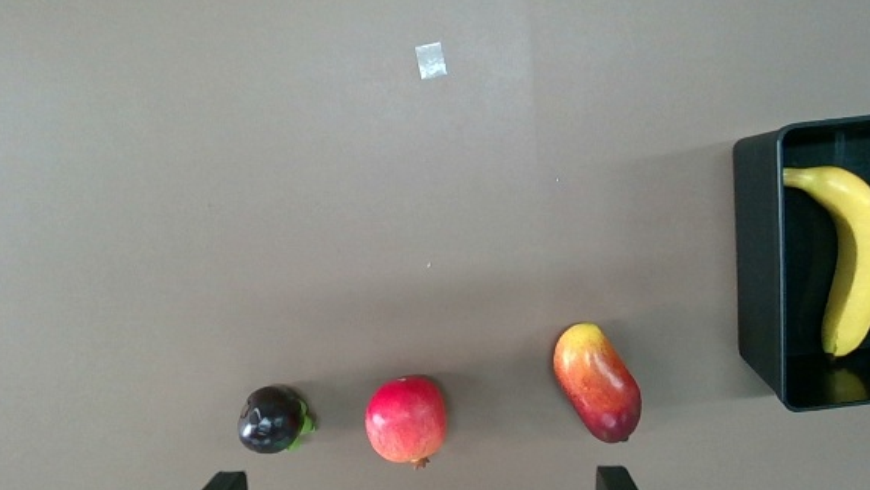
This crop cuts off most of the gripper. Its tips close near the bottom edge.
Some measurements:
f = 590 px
### I need to center on the small dark fruit at pixel [273, 420]. Shift left or right?
left

### how far in front of the tool tip is the oblong red-yellow fruit at pixel [595, 381], along the approach
In metres, please. A rough figure will do. Leave out the unit.
0.37

### The small dark fruit at pixel [273, 420]: how far in front of the fingers, along the direction the hand points in metres? A rough figure will do. Leave out the unit.
0.37

### Tell me which way, left or right, the TCP should go for the oblong red-yellow fruit at pixel [595, 381].
right

### What is the lateral distance, with direction, from the gripper tips to the round red crowned fruit at pixel [408, 420] in metres? A rough figure will do.
left by 0.04

### How far forward along the approach axis does the round red crowned fruit at pixel [408, 420] sit relative to the gripper's fingertips in metres? A rough figure will do. Leave out the unit.
0.36

